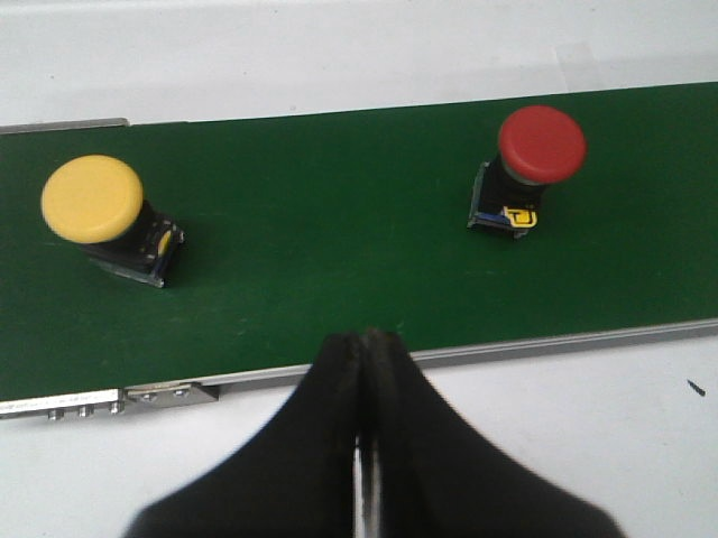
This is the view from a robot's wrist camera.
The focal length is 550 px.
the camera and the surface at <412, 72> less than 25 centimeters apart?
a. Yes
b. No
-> b.
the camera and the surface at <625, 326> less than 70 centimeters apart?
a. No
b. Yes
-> b.
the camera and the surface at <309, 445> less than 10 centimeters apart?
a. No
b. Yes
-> b.
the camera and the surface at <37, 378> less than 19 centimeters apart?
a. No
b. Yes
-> a.
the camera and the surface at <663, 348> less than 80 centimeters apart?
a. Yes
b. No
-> a.
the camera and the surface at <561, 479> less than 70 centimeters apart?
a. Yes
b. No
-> a.
